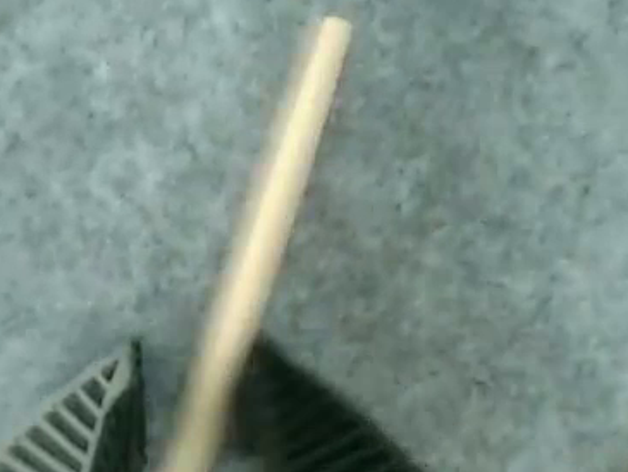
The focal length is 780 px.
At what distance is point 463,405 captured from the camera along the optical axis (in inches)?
5.50

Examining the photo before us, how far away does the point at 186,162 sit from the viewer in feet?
0.379

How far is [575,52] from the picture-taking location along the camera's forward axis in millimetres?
140

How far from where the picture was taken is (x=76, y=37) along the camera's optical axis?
0.108m

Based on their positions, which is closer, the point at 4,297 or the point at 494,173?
the point at 4,297

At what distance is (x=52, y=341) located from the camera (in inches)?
4.34

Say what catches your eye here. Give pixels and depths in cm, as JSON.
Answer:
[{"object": "pale wooden chopstick", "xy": [250, 257], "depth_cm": 12.0}]

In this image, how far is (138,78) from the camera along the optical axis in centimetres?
11.2

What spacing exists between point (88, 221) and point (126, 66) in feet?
0.075

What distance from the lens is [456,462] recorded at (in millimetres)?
140

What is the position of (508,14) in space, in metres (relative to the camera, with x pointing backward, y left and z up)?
(-0.134, -0.031, 0.036)

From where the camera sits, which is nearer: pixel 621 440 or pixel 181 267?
pixel 181 267

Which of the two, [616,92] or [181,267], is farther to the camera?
[616,92]

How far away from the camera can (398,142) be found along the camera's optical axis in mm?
129

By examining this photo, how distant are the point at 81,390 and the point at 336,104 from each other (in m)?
0.058

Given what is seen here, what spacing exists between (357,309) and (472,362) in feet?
0.082

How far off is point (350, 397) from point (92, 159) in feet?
0.189

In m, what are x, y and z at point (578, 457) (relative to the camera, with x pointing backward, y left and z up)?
(-0.151, -0.050, -0.042)
